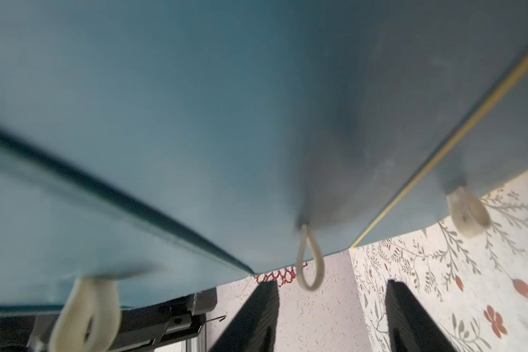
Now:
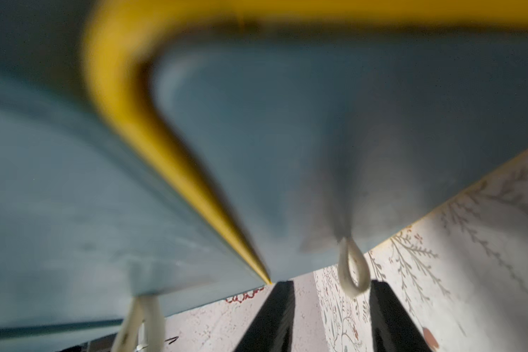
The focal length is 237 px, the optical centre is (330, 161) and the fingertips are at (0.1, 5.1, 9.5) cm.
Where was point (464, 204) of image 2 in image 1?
out of view
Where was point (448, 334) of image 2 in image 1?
out of view
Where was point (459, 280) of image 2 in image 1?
out of view
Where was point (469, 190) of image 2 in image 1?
out of view
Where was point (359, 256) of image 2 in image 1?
[477, 203]
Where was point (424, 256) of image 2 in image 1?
[520, 211]
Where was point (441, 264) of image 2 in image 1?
out of view
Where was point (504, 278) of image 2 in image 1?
out of view
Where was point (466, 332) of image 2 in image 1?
out of view
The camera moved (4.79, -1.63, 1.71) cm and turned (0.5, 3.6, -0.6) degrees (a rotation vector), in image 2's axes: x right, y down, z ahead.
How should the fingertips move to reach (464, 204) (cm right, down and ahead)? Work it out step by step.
In image 1: out of view, so can't triangulate
Depth: about 8.8 cm
Right of the camera = (x - centre x) * depth / focal length = (464 - 330) * 8.8 / 237 = 5.0 cm
Down from the camera = (y - centre y) * depth / focal length = (204 - 161) * 8.8 / 237 = 1.6 cm
From the fingertips = (right, down, depth) - fingertips = (5.0, 1.6, 8.8) - (0.1, 5.1, 9.5) = (4.9, -3.5, -0.7) cm
If I closed now, would that point be between the fingertips? no
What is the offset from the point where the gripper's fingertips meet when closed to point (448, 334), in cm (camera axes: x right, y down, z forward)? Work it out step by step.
In image 1: out of view, so can't triangulate
Depth: about 10.8 cm
Right of the camera: about 5.4 cm
Down from the camera: about 7.4 cm
From the fingertips = (right, down, depth) - fingertips = (5.4, 7.4, 10.8) - (0.1, 5.1, 9.5) = (5.3, 2.3, 1.3) cm
If I closed now, would that point be between the fingertips? no
